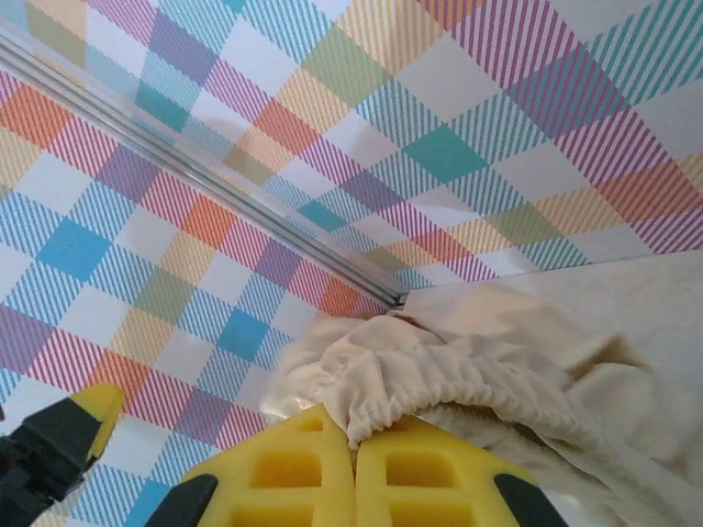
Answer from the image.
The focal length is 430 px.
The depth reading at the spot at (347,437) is seven centimetres.
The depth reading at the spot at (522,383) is ten centimetres.
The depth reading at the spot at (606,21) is thirty-six centimetres.
